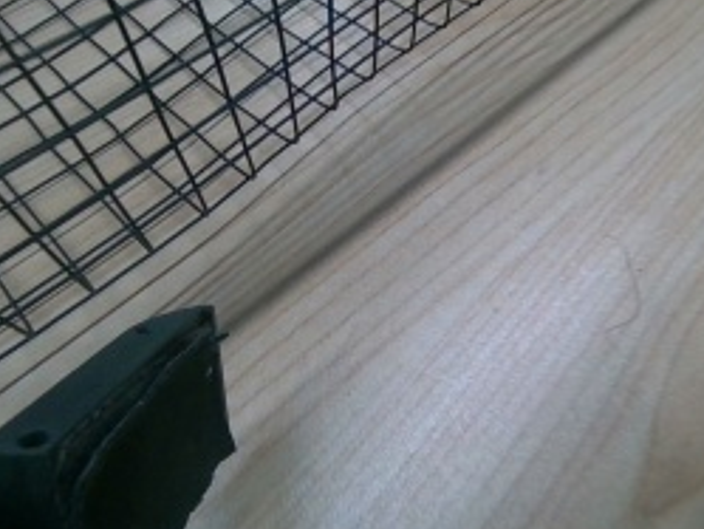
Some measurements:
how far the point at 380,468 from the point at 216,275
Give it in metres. Approx. 0.06 metres.
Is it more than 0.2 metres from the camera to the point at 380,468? No.
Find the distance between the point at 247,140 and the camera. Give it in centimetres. Approx. 16 centimetres.
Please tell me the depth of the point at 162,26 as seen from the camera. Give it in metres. Approx. 0.18 metres.
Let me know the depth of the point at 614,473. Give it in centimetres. Approx. 11 centimetres.
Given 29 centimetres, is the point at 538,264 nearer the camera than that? Yes.
